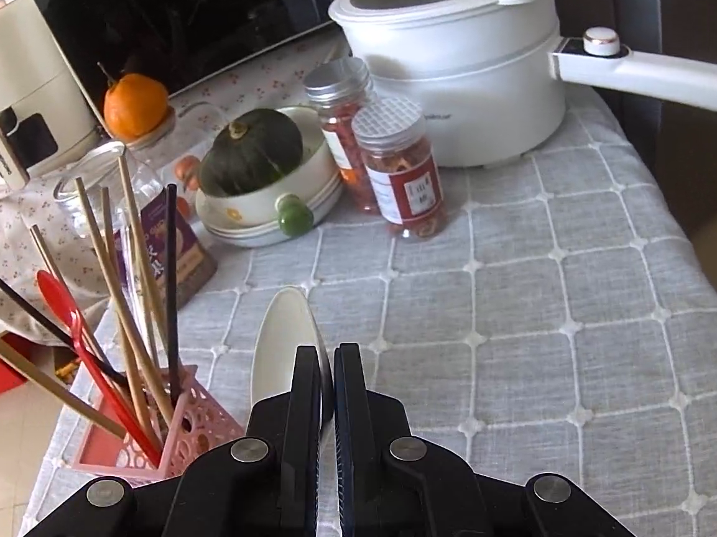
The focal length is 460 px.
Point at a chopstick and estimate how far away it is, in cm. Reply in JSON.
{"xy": [156, 380], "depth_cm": 23.7}
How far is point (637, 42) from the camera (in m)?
0.405
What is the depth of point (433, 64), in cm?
37.1
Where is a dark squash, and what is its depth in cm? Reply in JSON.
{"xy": [260, 146], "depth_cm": 44.0}
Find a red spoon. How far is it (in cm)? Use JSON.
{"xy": [56, 296], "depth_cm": 24.6}
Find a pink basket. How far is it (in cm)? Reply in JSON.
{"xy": [201, 424], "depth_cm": 25.1}
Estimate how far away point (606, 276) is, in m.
0.306
